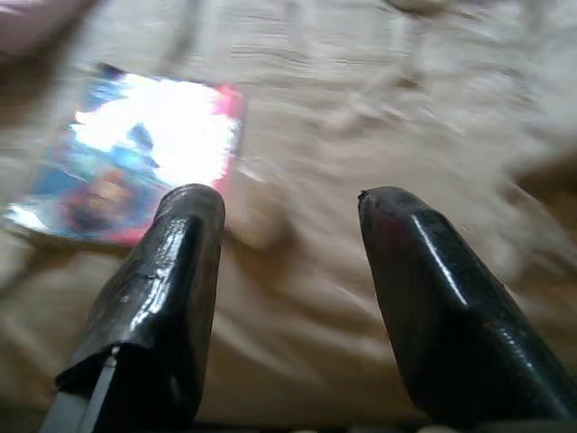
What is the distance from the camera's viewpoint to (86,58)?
0.48 m

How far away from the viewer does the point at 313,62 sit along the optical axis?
50.4 cm

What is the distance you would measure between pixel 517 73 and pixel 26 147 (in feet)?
2.01

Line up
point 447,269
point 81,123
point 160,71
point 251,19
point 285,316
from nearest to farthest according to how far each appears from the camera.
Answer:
point 447,269, point 285,316, point 81,123, point 160,71, point 251,19

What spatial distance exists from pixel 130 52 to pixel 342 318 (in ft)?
1.50

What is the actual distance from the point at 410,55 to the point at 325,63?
129mm

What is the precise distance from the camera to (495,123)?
43.0 cm

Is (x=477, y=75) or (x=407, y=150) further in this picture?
(x=477, y=75)

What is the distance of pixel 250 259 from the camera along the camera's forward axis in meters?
0.30

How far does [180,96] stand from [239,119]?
0.247ft

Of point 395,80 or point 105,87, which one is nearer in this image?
point 105,87

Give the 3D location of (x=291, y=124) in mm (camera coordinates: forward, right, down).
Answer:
(414, 2, -98)

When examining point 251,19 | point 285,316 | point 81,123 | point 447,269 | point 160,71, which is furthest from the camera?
point 251,19

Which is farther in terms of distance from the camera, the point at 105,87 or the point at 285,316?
the point at 105,87

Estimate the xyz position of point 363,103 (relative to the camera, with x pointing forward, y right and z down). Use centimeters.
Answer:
(44.6, 9.1, -13.2)

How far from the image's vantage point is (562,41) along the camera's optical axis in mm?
433

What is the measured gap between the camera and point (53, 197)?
30.7cm

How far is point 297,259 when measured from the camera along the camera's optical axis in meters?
0.30

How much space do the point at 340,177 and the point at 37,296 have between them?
27.6cm

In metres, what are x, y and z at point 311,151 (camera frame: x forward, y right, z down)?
(0.389, 0.023, -0.064)

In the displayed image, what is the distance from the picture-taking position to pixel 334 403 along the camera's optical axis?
273 mm

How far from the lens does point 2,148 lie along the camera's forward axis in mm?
376

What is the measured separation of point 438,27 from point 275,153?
39.8cm
